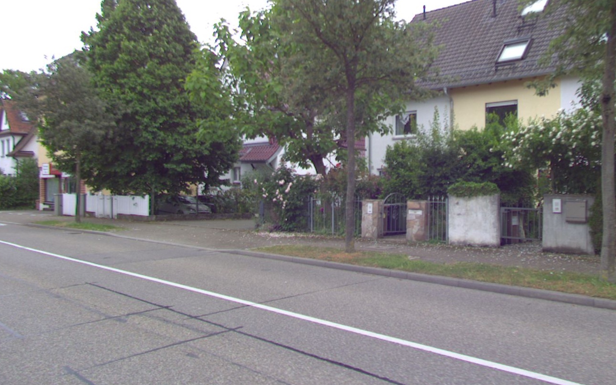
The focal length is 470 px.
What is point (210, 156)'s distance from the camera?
2374 centimetres

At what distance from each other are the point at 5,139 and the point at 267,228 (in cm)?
4170

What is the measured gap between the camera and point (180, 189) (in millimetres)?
23662

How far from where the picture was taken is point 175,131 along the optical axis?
2227cm

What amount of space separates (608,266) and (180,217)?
62.6 feet

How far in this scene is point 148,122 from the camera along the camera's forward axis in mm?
21142

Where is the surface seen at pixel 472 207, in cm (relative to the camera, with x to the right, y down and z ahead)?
(390, 36, 1093)

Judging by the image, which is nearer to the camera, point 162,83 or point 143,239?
point 143,239

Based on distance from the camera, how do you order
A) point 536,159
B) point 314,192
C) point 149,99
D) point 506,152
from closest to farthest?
point 536,159
point 506,152
point 314,192
point 149,99

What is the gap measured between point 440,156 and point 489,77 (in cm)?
898

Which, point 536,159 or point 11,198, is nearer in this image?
point 536,159

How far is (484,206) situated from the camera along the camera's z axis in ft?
35.1

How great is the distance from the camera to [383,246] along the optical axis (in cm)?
1112

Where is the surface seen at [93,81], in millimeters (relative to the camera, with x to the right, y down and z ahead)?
(-9791, -5009, 22735)

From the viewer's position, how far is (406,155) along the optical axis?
48.7 feet

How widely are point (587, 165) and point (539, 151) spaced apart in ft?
3.37

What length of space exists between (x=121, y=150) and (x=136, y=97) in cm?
256

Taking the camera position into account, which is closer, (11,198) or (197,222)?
(197,222)

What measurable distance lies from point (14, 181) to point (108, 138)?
96.2 ft

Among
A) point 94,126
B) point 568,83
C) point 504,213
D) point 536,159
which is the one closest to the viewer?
point 536,159

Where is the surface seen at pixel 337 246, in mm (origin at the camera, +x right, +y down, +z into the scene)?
(715, 1257, 11440)

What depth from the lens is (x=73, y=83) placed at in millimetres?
20144

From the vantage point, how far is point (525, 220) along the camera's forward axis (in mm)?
12082
